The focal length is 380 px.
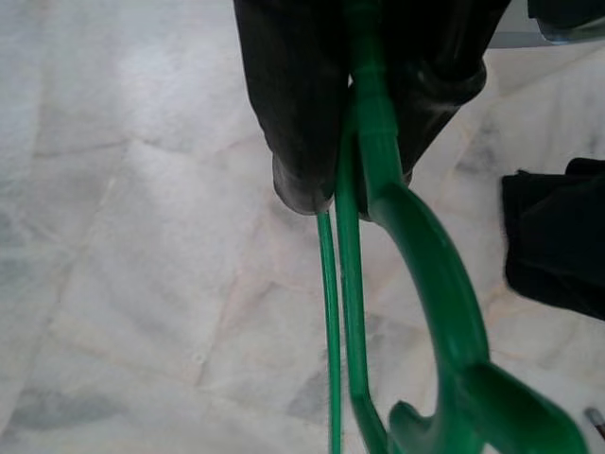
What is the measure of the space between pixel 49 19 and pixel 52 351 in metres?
0.544

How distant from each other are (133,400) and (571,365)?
90.3 cm

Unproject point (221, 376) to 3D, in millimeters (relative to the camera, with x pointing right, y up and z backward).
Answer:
(-149, -263, -680)

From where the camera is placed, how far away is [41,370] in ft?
2.092

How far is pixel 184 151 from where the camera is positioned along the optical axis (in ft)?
2.017

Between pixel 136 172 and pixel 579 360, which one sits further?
pixel 579 360

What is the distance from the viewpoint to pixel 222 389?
684 mm

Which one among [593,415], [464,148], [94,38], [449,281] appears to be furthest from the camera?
[593,415]

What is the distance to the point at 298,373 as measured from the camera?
697 mm

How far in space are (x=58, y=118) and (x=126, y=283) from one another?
287mm

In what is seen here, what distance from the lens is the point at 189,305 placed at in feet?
2.140

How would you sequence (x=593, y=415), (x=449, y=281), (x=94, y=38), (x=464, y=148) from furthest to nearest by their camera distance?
(x=593, y=415)
(x=464, y=148)
(x=94, y=38)
(x=449, y=281)

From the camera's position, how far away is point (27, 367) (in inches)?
24.99

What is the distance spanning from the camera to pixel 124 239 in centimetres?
62.5

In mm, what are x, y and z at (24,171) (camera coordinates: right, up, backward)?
(-453, 100, -598)

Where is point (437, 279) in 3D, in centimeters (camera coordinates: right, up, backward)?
(2.2, -0.8, -6.2)

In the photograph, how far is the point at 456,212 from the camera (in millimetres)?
694

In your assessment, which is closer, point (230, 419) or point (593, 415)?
point (230, 419)

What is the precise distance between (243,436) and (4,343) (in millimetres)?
449

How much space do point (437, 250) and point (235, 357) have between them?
66.9 centimetres

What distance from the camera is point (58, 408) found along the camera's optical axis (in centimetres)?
65.0

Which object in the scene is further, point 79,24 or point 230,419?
point 230,419

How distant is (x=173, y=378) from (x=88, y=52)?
0.564 metres
